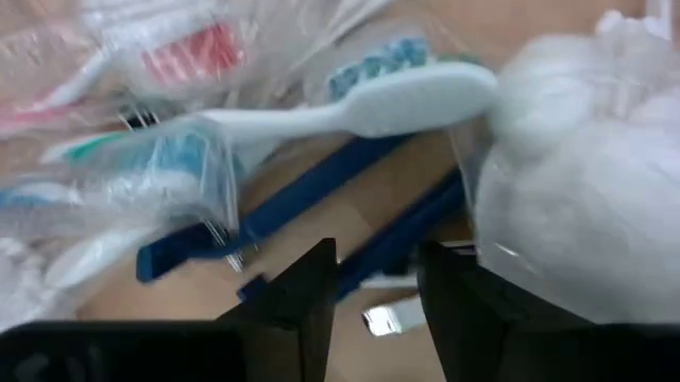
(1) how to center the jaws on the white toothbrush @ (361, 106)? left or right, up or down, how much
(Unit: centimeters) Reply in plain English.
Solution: 0.6 cm left and 4.7 cm up in the tool frame.
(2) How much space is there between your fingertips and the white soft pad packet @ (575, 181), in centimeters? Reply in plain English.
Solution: My estimate: 5.8 cm.
